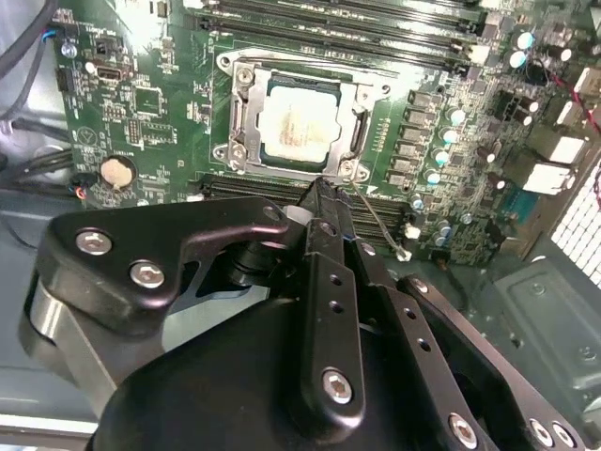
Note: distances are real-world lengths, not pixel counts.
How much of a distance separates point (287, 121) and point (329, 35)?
5.2 cm

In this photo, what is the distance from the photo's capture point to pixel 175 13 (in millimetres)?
198

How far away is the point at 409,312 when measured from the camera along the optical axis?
9.5 centimetres

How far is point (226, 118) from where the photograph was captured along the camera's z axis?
22.8 cm

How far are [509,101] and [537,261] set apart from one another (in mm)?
100

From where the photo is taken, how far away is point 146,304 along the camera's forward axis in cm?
6.5

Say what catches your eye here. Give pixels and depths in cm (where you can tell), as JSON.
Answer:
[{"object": "lowered cpu cover", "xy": [362, 132], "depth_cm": 22.8}, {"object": "lever wire", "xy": [382, 226]}, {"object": "green board", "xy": [142, 104], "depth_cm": 22.4}]

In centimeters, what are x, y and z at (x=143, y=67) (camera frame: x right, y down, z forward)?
(-8.9, -9.0, 21.2)

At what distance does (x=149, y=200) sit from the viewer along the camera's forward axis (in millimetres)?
259

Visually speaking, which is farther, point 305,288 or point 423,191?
point 423,191

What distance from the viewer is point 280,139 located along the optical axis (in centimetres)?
22.6

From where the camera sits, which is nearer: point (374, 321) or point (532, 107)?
point (374, 321)

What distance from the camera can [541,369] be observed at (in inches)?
7.37

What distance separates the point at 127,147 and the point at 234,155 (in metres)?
0.070

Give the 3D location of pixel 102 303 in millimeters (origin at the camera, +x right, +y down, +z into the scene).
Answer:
(-34, 14, 65)

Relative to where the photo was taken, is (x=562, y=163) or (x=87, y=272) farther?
(x=562, y=163)

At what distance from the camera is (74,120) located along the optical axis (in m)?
0.229

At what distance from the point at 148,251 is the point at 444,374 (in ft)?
0.215
